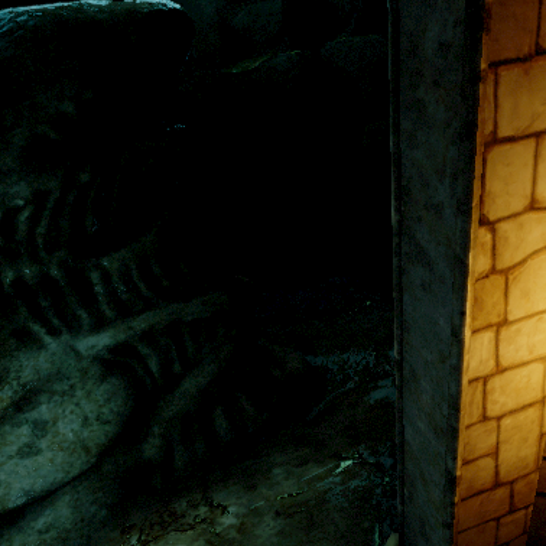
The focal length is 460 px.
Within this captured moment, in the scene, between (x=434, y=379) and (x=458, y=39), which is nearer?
(x=458, y=39)

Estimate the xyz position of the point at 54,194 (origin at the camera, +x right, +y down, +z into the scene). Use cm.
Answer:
(-215, -71, 494)

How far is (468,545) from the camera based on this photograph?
3144 mm

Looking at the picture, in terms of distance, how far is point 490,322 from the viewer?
2605 mm

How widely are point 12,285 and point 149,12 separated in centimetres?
323

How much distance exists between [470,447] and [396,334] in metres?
0.92

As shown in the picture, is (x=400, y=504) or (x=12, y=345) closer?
(x=400, y=504)

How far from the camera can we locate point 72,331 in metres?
5.54

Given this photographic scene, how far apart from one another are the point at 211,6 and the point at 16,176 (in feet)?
26.8

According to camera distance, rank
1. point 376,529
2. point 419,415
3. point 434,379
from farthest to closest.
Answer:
point 376,529 → point 419,415 → point 434,379

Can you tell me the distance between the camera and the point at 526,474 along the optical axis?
3062 millimetres

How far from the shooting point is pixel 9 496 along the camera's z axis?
4.96 m

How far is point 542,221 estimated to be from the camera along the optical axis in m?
2.49

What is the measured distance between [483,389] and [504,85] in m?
1.67

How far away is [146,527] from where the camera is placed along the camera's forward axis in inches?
198

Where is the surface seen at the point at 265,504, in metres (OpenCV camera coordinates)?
(-0.09, 2.72, 5.02)

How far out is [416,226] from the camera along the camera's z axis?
282 cm

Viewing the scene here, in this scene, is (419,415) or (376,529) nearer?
(419,415)

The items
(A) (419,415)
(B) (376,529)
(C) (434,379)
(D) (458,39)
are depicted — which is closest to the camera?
(D) (458,39)

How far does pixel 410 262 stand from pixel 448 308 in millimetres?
461

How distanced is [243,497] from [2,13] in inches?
216

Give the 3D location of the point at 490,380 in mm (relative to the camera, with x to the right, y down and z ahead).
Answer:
(1361, 683, 2725)

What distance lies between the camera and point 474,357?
2.65 meters
